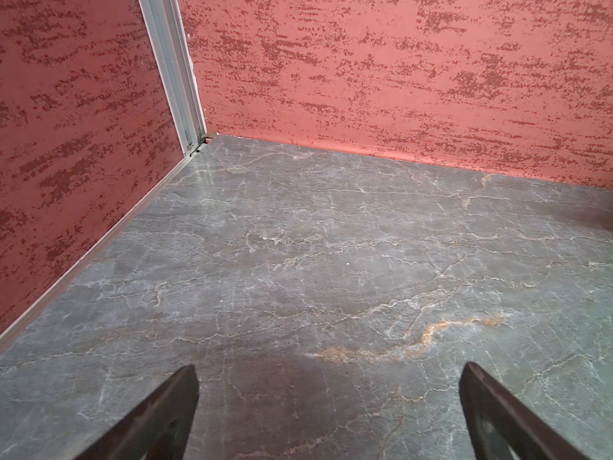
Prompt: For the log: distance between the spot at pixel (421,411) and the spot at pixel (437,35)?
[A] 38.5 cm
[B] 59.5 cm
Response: [A] 38.5 cm

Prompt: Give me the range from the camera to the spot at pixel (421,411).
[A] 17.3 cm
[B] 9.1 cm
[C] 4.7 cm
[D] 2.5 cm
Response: [A] 17.3 cm

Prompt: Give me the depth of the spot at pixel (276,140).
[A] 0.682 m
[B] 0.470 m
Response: [B] 0.470 m

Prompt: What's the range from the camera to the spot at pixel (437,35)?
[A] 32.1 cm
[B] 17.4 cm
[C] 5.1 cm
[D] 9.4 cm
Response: [A] 32.1 cm

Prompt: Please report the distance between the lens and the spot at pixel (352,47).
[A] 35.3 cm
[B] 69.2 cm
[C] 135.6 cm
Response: [A] 35.3 cm

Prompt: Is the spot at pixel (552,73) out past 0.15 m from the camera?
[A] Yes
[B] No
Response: [A] Yes

